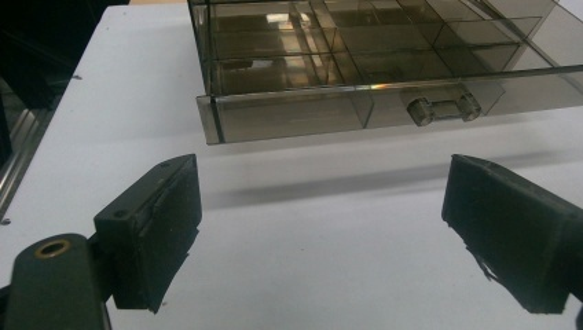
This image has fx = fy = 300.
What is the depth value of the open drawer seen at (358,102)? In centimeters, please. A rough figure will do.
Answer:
It's roughly 14 cm from the lens.
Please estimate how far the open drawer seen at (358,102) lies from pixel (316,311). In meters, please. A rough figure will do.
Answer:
My estimate is 0.10 m.
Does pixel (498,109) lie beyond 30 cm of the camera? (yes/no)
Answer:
no
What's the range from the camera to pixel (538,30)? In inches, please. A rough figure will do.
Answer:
Looks like 8 in.
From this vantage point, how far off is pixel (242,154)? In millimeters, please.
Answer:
Pixel (242,154) sits about 186 mm away.
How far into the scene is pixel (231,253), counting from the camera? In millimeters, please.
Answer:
145 mm.
